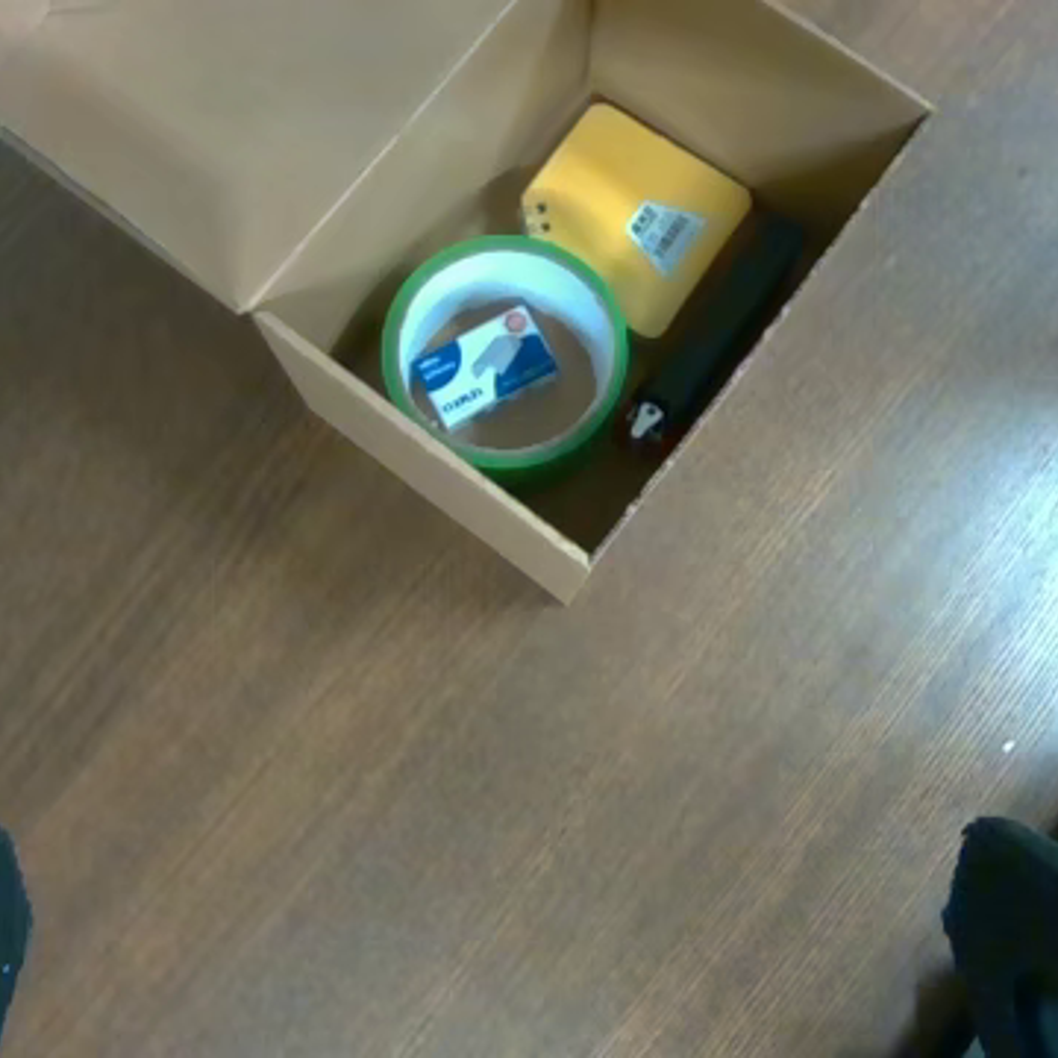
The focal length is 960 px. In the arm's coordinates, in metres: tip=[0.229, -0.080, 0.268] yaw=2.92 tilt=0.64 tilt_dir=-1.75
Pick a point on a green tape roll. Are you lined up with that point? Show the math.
Green tape roll: at (501, 265)
Spot straight below the gripper: (516, 750)
Gap right in the image ≈ -0.006 m
Gap up in the image ≈ 0.181 m
Image right, in the arm's axes = (cos(yaw), sin(yaw)) = (cos(2.92), sin(2.92)) = (-0.976, 0.220)
Image up, in the arm's axes = (-sin(yaw), cos(yaw)) = (-0.220, -0.976)
Move = gap right * image right + gap up * image up = -0.006 * (-0.976, 0.220) + 0.181 * (-0.220, -0.976) = (-0.034, -0.178) m
Target = tip + move = (0.229, -0.080) + (-0.034, -0.178) = (0.195, -0.258) m
Length of the move = sqrt((-0.034)^2 + (-0.178)^2) = 0.181 m
Lined up (within 0.02 m)? 0.181 >= 0.02, so no
